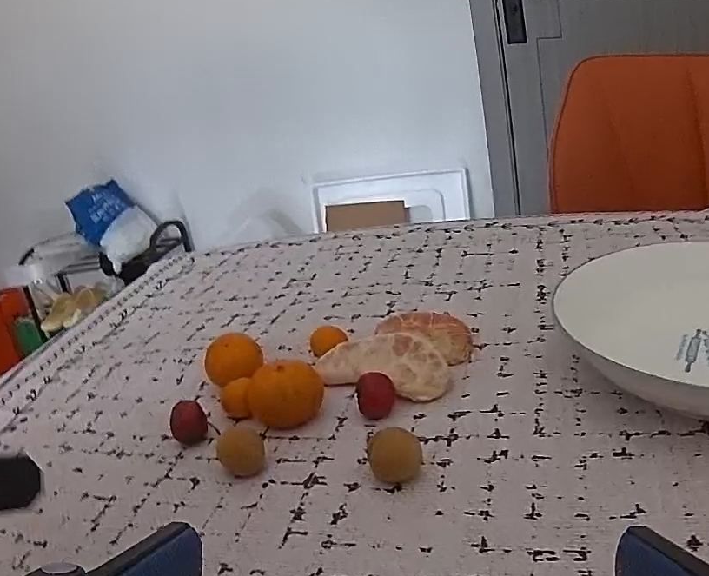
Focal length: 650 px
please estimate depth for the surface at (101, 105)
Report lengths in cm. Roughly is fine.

205 cm.

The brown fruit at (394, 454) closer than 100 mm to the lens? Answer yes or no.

No

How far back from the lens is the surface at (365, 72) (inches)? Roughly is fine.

That's 71 in.

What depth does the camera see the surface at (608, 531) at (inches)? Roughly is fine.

Somewhere near 9 in.

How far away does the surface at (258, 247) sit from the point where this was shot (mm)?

722 mm, roughly.

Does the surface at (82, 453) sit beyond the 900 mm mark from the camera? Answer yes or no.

No

